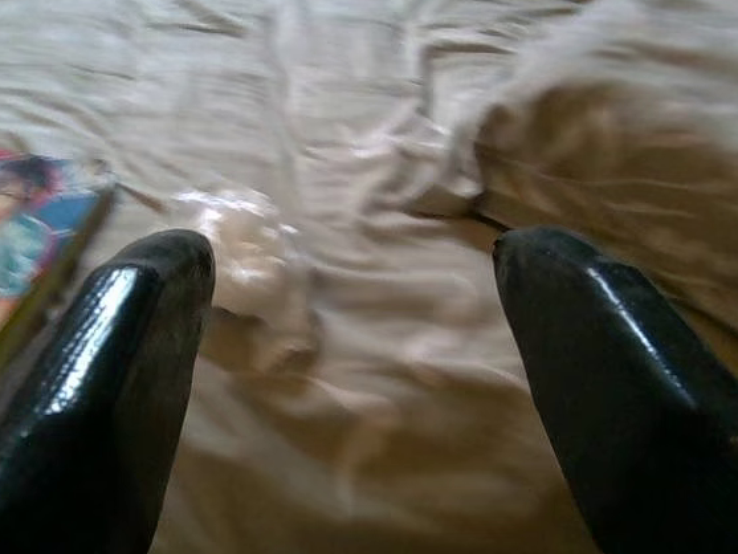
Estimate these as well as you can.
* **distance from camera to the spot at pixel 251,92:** 0.475 m
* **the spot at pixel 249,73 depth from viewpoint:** 0.497 m
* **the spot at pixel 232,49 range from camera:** 0.522 m
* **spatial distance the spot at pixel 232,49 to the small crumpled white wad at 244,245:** 0.328 m
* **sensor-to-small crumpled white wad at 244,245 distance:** 0.282 m
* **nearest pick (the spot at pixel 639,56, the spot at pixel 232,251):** The spot at pixel 232,251
